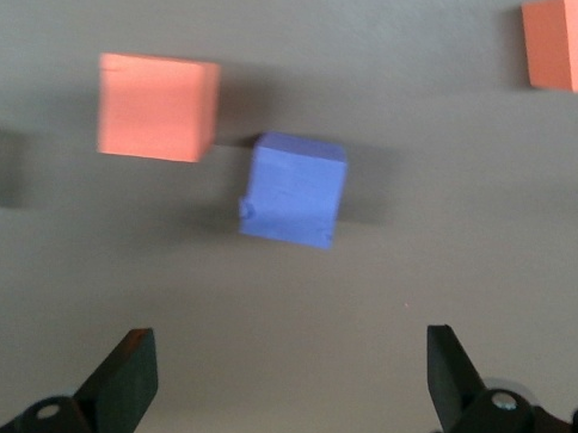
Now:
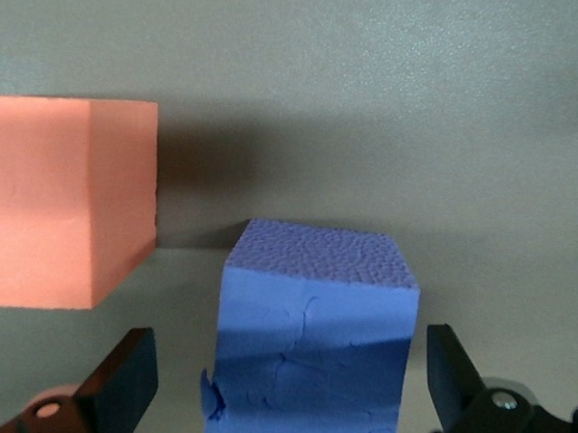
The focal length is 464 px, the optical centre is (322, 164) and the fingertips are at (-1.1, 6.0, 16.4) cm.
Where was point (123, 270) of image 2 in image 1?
[202, 150]
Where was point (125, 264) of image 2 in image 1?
[203, 148]
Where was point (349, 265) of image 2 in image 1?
[317, 152]
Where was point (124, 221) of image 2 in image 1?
[204, 128]
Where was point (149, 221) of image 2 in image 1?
[213, 129]
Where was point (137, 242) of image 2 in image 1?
[207, 139]
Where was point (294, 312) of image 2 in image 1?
[289, 169]
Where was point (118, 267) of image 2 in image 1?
[201, 149]
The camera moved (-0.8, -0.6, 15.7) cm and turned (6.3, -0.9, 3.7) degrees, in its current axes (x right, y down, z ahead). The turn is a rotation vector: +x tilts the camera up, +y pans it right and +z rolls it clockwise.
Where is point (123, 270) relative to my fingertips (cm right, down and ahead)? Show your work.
Same point in image 1: (202, 150)
Lens distortion: small
Without the rotation = (202, 150) rotated by (-6.3, 0.9, -3.7) degrees = (210, 209)
Disparity in x = 210 − 123 = 87 px
Pixels from centre = 210 − 322 = -112 px
Depth = (focal length × move right − pixels from centre × move ahead) ÷ disparity = (464 × (-0.8) − (-112) × 15.7) ÷ 87 = (-371.2 − (-1758.4)) ÷ 87 = 1387.2 ÷ 87 = 15.9 cm
Right of the camera = (x − centre x) × depth ÷ focal length = (123 − 322) × 15.9 ÷ 464 = -6.8 cm
Down from the camera = (y − centre y) × depth ÷ focal length = (270 − 164) × 15.9 ÷ 464 = 3.6 cm
Offset = (right, down, depth) − fingertips = (-6.8, 3.6, 15.9) − (-1.1, 6.0, 16.4) = (-5.7, -2.4, -0.5) cm
Between the fingers? no
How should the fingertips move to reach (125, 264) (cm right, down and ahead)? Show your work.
Same point in image 1: (203, 148)
Lens distortion: small
Without the rotation = (203, 148) rotated by (-6.3, 0.9, -3.7) degrees = (211, 207)
Disparity in x = 211 − 125 = 86 px
Pixels from centre = 211 − 322 = -111 px
Depth = (focal length × move right − pixels from centre × move ahead) ÷ disparity = (464 × (-0.8) − (-111) × 15.7) ÷ 86 = (-371.2 − (-1742.7)) ÷ 86 = 1371.5 ÷ 86 = 15.9 cm
Right of the camera = (x − centre x) × depth ÷ focal length = (125 − 322) × 15.9 ÷ 464 = -6.8 cm
Down from the camera = (y − centre y) × depth ÷ focal length = (264 − 164) × 15.9 ÷ 464 = 3.4 cm
Offset = (right, down, depth) − fingertips = (-6.8, 3.4, 15.9) − (-1.1, 6.0, 16.4) = (-5.7, -2.6, -0.5) cm
Between the fingers? no
